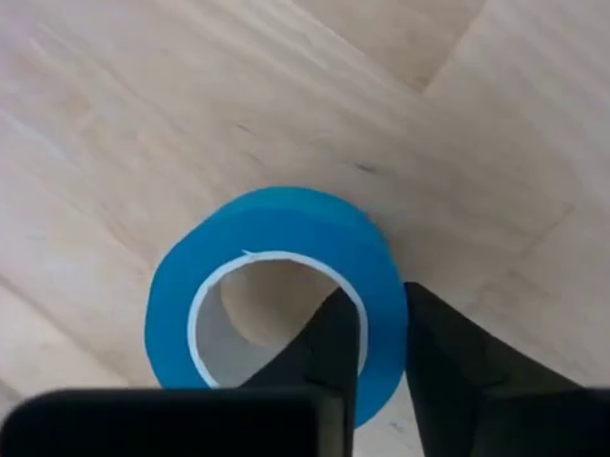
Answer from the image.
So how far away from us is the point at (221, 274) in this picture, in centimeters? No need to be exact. about 9 cm
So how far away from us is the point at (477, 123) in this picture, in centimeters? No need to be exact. about 10 cm
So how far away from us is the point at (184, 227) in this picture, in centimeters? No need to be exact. about 14 cm
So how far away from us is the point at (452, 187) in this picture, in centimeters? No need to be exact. about 11 cm
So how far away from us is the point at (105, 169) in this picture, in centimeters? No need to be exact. about 14 cm
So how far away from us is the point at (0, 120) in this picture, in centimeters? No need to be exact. about 15 cm
